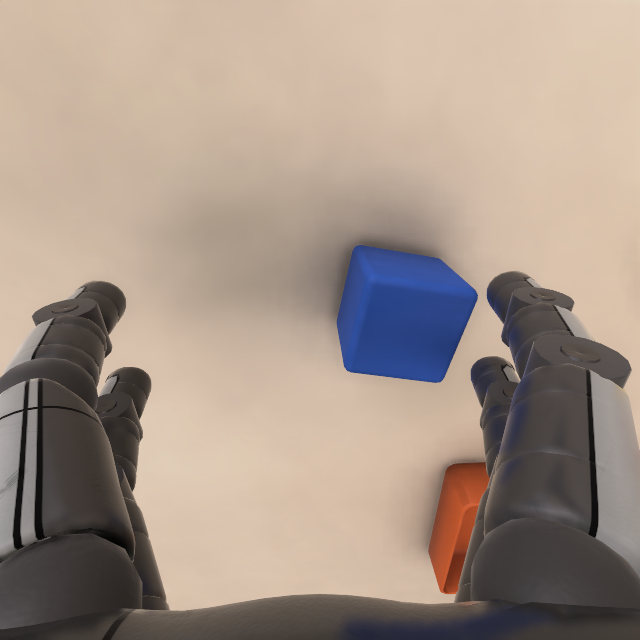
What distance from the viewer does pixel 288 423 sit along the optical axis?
240mm

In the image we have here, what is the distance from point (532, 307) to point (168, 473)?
0.265 m

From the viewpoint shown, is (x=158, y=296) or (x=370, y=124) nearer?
(x=370, y=124)

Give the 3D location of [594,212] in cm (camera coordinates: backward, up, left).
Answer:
(-18.0, 5.6, -14.4)

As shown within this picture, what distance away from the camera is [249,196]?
0.170 m

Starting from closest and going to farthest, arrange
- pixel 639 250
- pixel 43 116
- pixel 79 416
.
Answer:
pixel 79 416 → pixel 43 116 → pixel 639 250

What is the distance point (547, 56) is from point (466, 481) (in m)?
0.251

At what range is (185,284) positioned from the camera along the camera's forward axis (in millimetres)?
190

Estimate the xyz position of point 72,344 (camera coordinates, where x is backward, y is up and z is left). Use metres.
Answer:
(-0.085, -0.006, 0.061)

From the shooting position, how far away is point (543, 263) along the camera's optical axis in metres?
0.192

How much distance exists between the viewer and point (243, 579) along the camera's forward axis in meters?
0.330

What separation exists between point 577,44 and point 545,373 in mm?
163

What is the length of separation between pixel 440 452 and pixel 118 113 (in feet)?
0.929

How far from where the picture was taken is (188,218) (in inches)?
6.84

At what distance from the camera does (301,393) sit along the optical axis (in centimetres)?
22.8

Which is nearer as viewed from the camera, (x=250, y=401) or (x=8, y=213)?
(x=8, y=213)

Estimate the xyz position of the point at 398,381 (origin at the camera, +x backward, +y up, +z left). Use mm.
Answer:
(-227, -40, -52)

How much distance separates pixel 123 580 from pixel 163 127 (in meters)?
0.170

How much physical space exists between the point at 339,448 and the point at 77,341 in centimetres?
20.4

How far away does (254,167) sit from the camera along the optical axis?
0.164m

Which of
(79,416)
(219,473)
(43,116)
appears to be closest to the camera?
(79,416)

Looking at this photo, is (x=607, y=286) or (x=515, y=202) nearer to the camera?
(x=515, y=202)

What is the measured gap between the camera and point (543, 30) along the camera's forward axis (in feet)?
0.473
